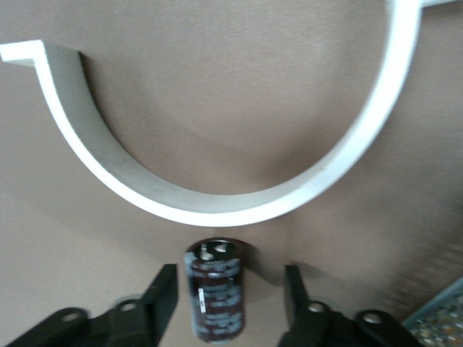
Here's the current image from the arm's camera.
gripper lateral delta to the white curved bracket at (208, 208)	left: 0.8 centimetres
the dark capacitor at (218, 293) side-to-side offset from the jaws	left: 0.4 centimetres
Cam-frame TCP up/down to face the white curved bracket at (208, 208)	up
